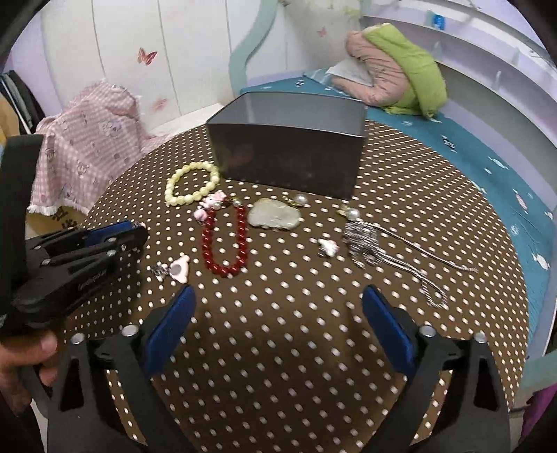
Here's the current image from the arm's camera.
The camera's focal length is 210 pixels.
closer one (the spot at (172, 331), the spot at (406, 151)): the spot at (172, 331)
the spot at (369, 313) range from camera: 10 cm
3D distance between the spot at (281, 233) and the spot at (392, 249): 10 cm
